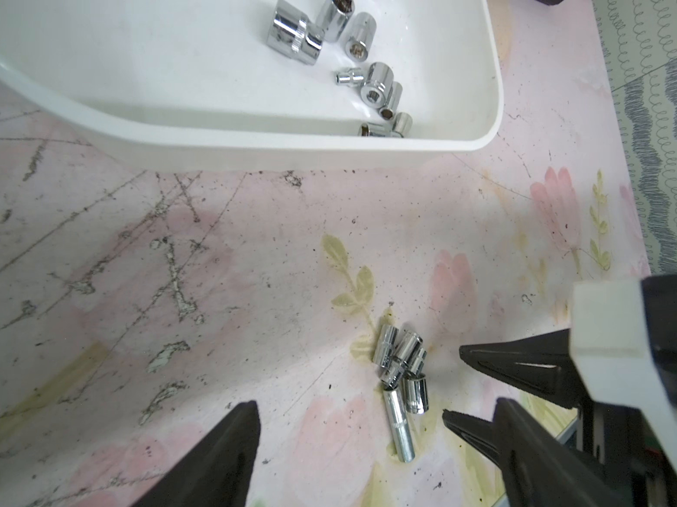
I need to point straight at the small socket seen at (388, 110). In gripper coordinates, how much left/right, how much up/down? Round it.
Right by 1 cm; up by 8 cm.

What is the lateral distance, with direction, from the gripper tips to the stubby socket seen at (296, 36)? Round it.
Left by 5 cm.

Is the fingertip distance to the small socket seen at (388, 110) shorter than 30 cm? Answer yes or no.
Yes.

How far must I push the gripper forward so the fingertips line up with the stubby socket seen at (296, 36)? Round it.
16 cm.

